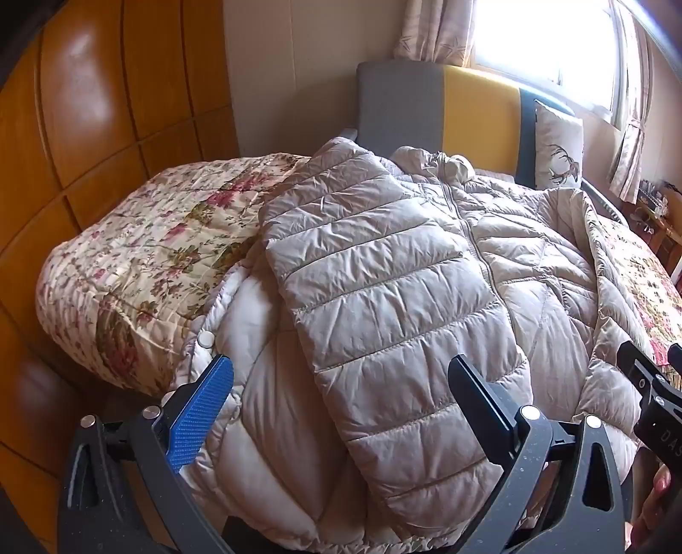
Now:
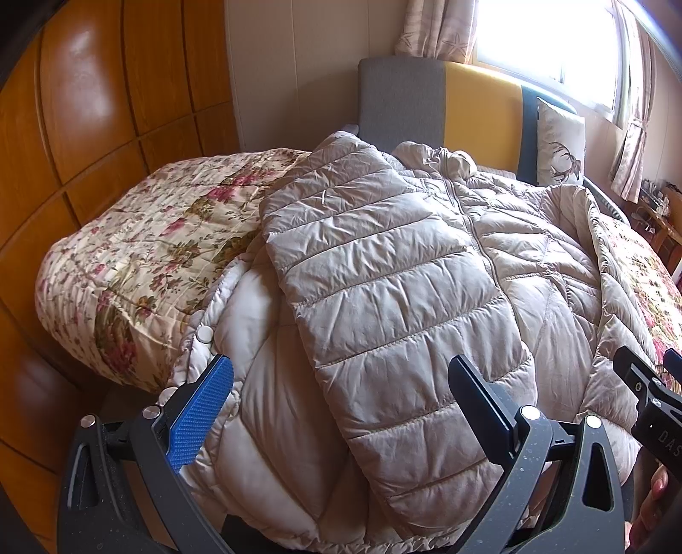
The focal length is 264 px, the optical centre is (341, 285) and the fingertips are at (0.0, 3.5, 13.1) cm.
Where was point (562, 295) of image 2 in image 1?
[558, 298]
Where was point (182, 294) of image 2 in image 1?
[183, 299]
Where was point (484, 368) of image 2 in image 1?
[480, 371]
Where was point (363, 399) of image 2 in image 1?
[361, 402]
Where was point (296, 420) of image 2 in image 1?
[296, 423]
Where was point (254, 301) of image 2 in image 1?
[254, 307]
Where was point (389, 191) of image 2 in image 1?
[387, 197]
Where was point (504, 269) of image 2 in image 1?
[501, 273]
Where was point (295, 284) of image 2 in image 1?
[294, 290]
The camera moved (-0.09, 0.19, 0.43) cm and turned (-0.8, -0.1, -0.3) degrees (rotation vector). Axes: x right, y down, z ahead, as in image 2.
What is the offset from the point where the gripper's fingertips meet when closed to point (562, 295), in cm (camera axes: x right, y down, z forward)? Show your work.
Match in image 1: (558, 298)
Lens distortion: too large to triangulate
Estimated depth ≈ 18.1 cm
Right of the camera ≈ 20.4 cm
Down from the camera ≈ 0.9 cm
From the fingertips = (right, down, depth) - fingertips = (20.4, 0.9, 18.1) - (0.0, 3.5, 13.1) = (20.4, -2.6, 5.0) cm
Between the fingers? no
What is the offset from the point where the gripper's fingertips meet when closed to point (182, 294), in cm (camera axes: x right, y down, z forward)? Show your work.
Match in image 1: (183, 299)
Lens distortion: too large to triangulate
Estimated depth ≈ 25.6 cm
Right of the camera ≈ -17.8 cm
Down from the camera ≈ 1.0 cm
From the fingertips = (right, down, depth) - fingertips = (-17.8, 1.0, 25.6) - (0.0, 3.5, 13.1) = (-17.8, -2.5, 12.5) cm
Between the fingers? no
